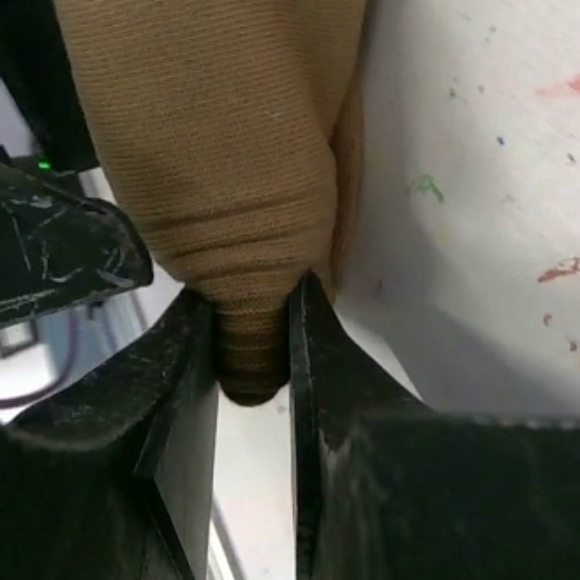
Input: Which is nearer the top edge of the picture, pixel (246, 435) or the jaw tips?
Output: The jaw tips are closer to the top edge than pixel (246, 435).
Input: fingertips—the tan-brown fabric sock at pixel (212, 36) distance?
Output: I'd put it at 0.058 meters.
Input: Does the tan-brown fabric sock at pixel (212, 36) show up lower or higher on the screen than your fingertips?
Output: The tan-brown fabric sock at pixel (212, 36) is higher in the image.
